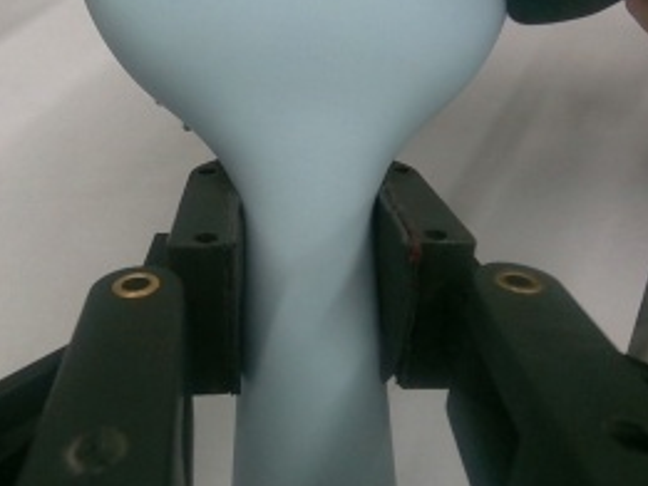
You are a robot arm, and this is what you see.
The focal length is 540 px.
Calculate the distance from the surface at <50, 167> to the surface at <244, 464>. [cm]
It's about 14.5 centimetres.
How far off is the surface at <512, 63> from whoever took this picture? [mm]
I'd say 250 millimetres.
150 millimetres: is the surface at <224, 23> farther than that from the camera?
No
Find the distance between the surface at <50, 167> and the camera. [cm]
It's roughly 18.7 centimetres from the lens.
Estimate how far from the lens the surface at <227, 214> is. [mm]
Maybe 87 millimetres.
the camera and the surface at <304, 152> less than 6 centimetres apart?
No
